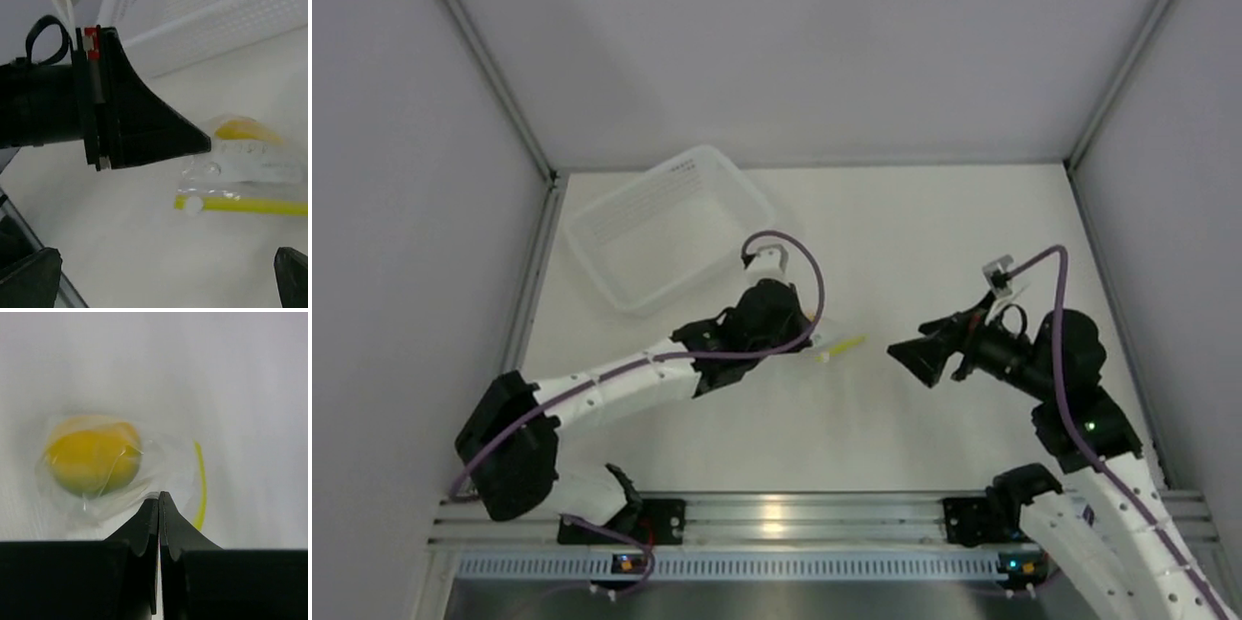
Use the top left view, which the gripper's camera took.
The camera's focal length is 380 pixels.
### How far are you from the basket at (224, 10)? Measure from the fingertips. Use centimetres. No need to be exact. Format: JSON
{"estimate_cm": 40}

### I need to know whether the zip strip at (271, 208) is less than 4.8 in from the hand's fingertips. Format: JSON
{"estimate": false}

